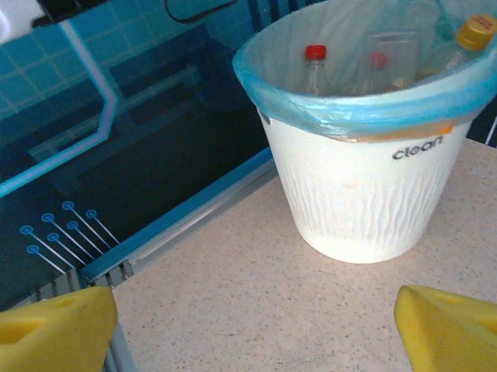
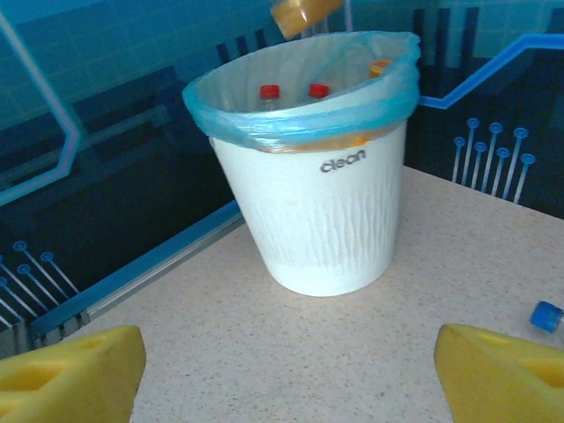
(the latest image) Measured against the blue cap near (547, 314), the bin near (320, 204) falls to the left in the image.
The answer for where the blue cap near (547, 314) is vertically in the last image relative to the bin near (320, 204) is down.
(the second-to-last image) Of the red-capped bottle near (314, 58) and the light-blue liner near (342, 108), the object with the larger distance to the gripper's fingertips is the red-capped bottle.
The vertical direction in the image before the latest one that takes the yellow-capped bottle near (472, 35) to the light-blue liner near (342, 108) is down.
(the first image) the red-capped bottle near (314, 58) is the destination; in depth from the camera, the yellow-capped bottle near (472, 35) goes farther
